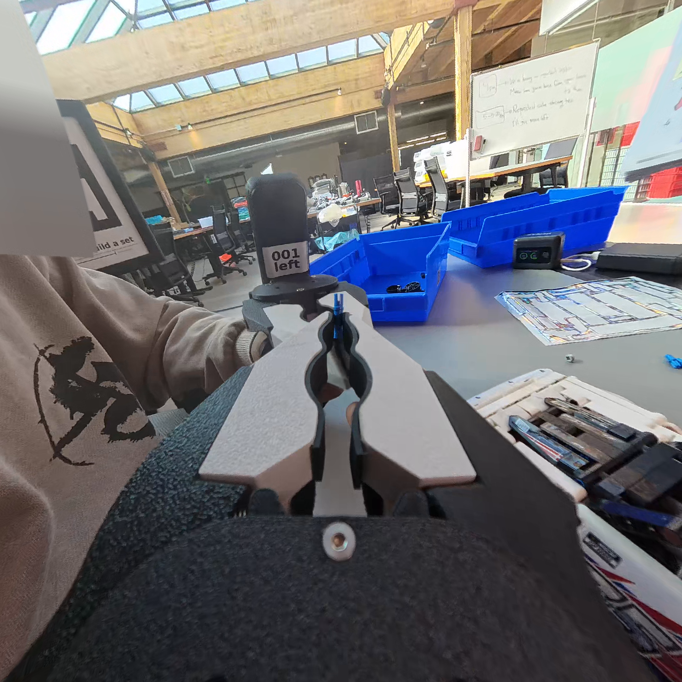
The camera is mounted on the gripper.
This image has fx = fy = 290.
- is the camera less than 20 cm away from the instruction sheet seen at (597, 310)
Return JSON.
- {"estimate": false}
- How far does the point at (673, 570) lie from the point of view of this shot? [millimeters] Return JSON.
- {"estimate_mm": 115}
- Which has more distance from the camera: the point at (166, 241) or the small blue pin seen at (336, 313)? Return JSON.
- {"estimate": "point at (166, 241)"}
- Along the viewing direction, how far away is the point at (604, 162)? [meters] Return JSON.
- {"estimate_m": 4.258}
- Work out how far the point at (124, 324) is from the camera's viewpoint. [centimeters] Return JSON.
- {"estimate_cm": 34.4}
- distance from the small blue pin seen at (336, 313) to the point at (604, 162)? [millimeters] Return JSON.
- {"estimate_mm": 6270}
